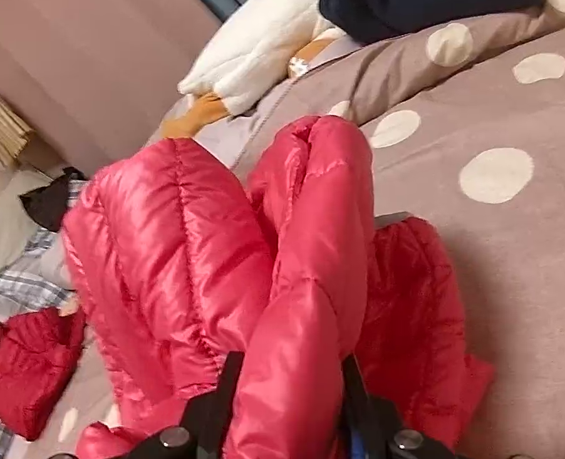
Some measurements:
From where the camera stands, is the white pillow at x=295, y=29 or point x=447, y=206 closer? Point x=447, y=206 is nearer.
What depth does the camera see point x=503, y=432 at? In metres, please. Around 0.147 m.
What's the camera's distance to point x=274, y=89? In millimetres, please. I'd estimate 681 mm.
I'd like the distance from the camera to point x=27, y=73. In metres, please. It's about 1.290 m away.
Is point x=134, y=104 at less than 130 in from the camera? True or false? True
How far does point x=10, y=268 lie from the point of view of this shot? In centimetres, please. It's roughly 106.5 cm from the lens.
